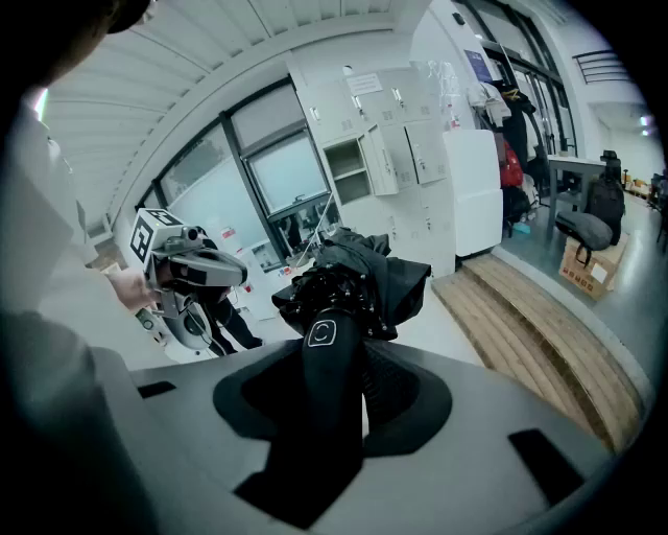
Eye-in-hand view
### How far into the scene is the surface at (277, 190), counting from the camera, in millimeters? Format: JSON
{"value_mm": 1784}

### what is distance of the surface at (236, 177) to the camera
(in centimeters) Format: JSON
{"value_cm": 168.5}

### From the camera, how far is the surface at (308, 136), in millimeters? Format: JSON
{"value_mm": 1422}

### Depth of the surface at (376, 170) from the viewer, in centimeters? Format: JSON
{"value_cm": 89.7}

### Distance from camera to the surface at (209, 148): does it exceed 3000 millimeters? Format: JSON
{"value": false}

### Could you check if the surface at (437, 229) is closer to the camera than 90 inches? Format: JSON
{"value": true}

